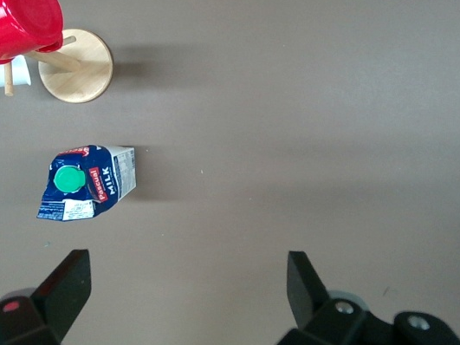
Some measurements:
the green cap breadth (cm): 3.6
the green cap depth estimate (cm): 39.8
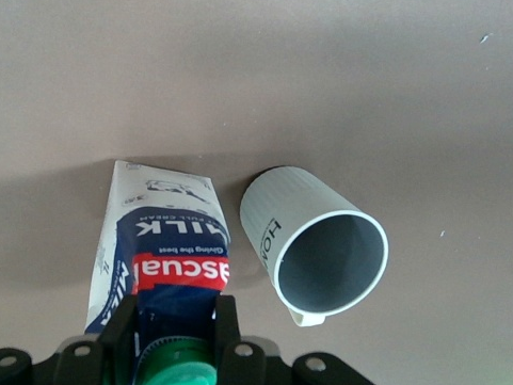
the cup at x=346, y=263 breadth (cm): 7.5
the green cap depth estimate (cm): 13.5
